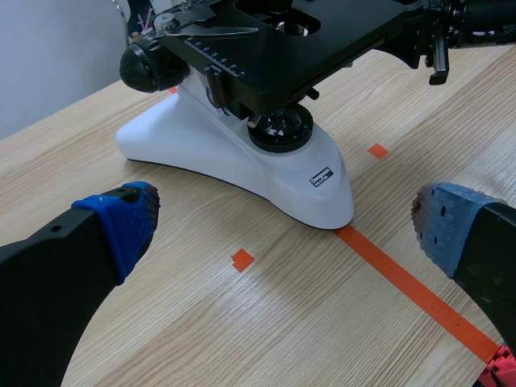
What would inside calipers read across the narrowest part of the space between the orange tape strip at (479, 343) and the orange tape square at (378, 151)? 10.6 centimetres
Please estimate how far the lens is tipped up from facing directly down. 36 degrees
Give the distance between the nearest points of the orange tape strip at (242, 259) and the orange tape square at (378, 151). 19.6 centimetres
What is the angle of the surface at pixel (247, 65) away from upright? 87 degrees
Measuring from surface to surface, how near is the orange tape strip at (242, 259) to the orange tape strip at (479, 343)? 8.9 centimetres
